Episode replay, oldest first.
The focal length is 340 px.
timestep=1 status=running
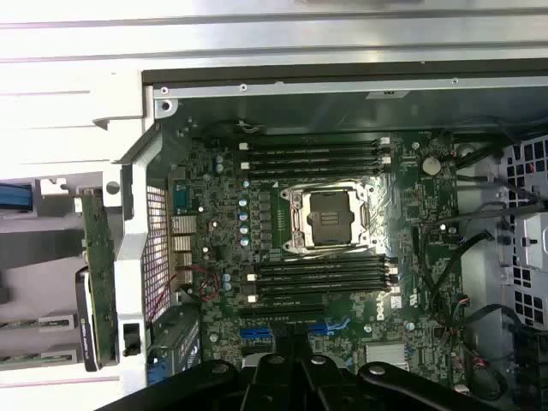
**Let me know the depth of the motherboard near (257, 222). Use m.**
0.360 m

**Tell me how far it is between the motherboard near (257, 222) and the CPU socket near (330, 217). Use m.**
0.079 m

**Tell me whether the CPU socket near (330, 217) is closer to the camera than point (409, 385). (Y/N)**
N

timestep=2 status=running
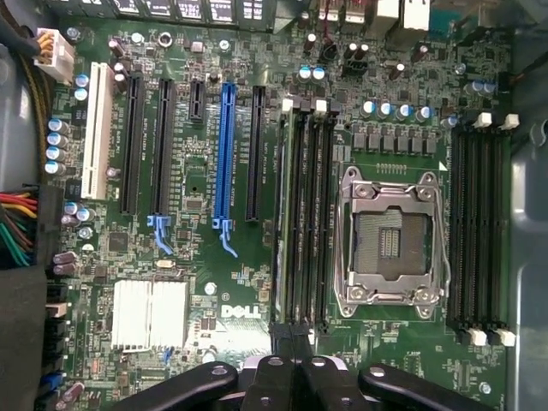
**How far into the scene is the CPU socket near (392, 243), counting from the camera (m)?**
0.236 m

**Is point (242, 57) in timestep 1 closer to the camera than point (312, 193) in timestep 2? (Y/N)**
N

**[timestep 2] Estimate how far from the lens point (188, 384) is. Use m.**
0.084 m

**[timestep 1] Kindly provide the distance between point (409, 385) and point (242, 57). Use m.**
0.373 m

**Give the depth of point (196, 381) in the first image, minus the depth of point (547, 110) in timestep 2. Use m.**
-0.130 m

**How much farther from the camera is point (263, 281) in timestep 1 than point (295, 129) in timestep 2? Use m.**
0.123 m

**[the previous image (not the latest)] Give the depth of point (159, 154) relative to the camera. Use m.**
0.233 m

